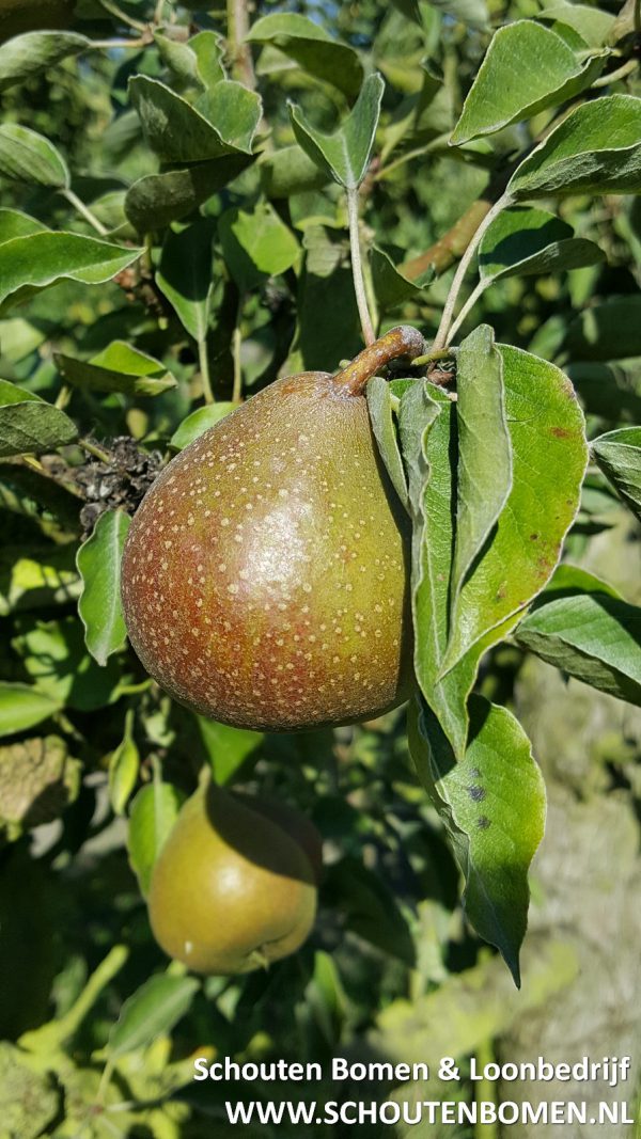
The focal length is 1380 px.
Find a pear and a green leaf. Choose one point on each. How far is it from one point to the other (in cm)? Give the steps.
Pear: pixel (276, 559), depth ≈ 30.8 cm
Green leaf: pixel (512, 530), depth ≈ 28.3 cm
Difference in the image plane ≈ 5.0 cm
Depth difference = 30.8 − 28.3 = 2.5 cm
Distance = √(difference in the image plane² + depth difference²) = √(5.0² + 2.5²) = 5.6 cm
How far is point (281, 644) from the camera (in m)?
0.310
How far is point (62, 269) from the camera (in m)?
0.358
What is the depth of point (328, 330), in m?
0.437
